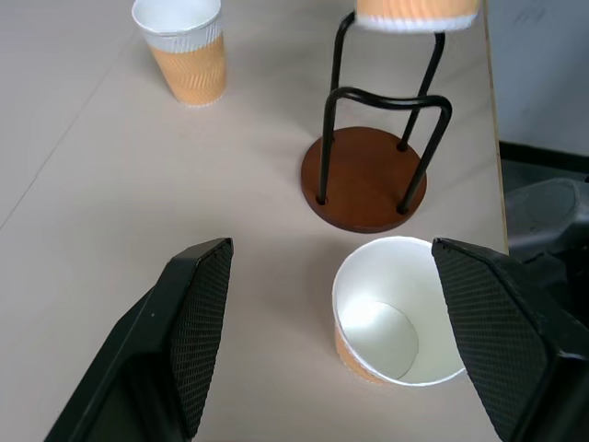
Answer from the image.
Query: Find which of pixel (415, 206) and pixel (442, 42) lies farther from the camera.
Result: pixel (415, 206)
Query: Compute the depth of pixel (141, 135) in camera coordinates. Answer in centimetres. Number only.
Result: 34.2
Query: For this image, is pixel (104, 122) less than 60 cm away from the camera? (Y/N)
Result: Y
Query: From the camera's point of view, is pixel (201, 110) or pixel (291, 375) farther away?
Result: pixel (201, 110)
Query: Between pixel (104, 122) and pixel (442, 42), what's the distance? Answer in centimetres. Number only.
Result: 30.7
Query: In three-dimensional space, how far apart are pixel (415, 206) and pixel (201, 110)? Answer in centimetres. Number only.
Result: 22.1
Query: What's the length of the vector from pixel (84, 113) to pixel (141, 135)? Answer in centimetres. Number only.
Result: 7.3
